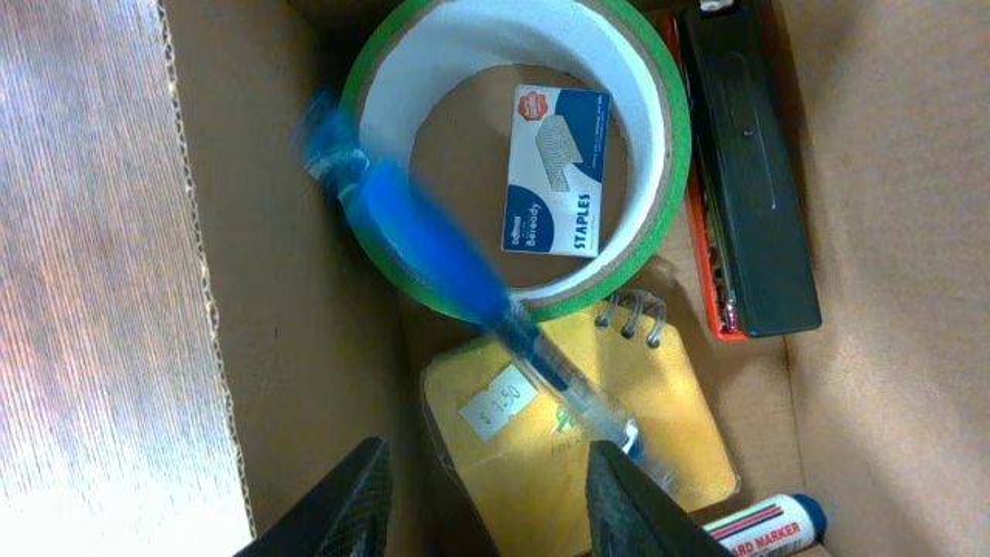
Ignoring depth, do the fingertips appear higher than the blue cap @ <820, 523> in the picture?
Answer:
yes
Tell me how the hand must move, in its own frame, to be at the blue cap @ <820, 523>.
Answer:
right 10.6 cm, down 6.8 cm and forward 4.2 cm
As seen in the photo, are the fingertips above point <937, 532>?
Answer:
yes
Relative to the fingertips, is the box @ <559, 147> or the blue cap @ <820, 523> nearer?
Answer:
the box
